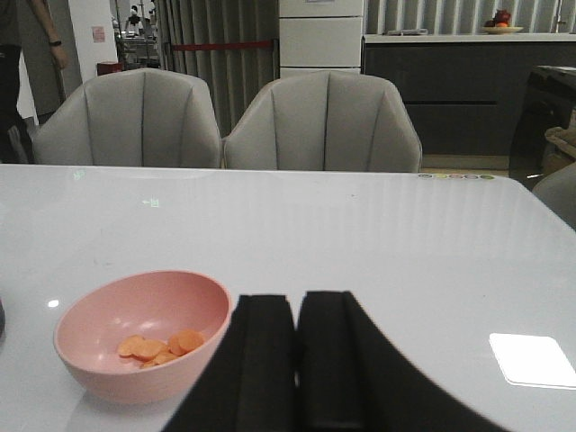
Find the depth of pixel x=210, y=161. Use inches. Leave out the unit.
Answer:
44
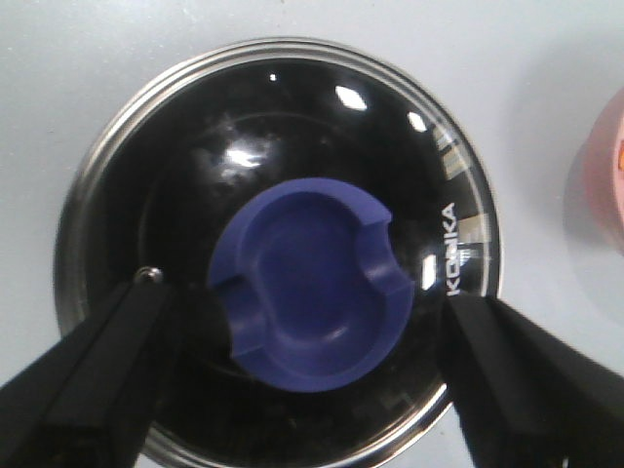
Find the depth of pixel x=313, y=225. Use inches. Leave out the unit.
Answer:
6
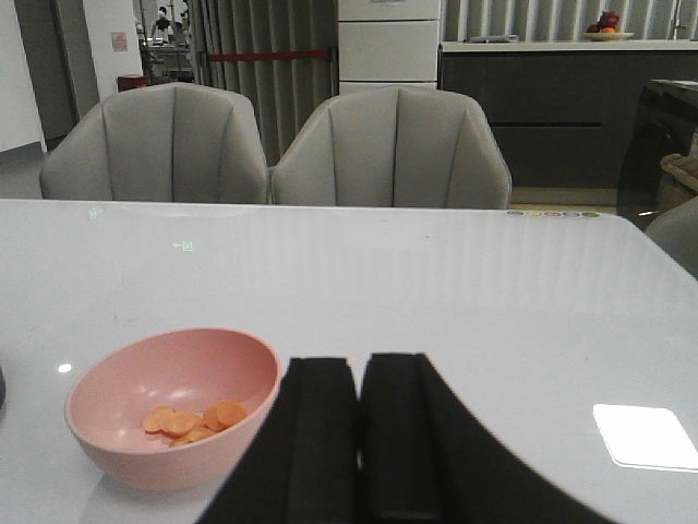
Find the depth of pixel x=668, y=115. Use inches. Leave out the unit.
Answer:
72
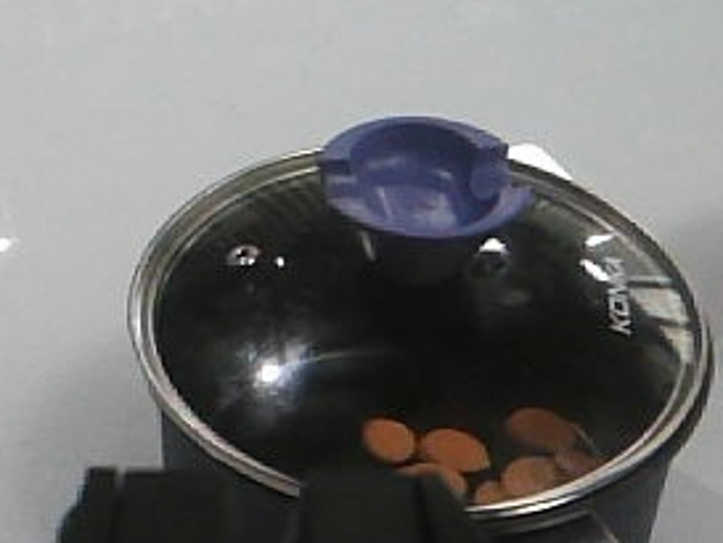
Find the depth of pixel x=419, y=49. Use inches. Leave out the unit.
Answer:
28
